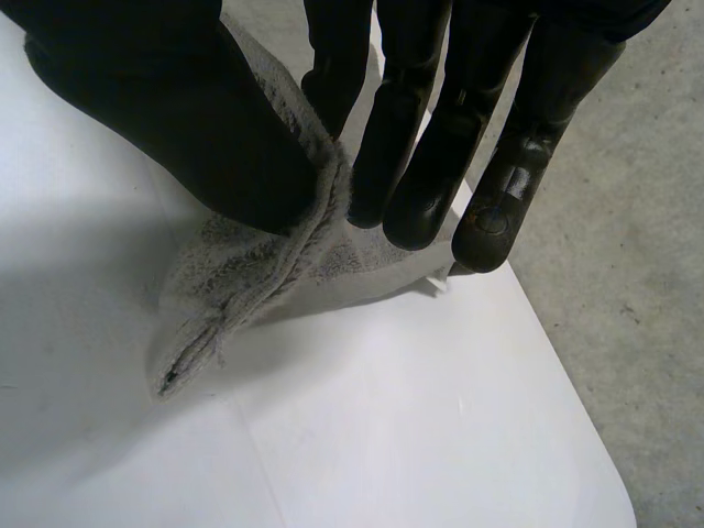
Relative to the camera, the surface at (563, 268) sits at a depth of 60.0 cm.
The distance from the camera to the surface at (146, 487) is 13.1 cm.
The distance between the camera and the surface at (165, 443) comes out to 14.1 cm.
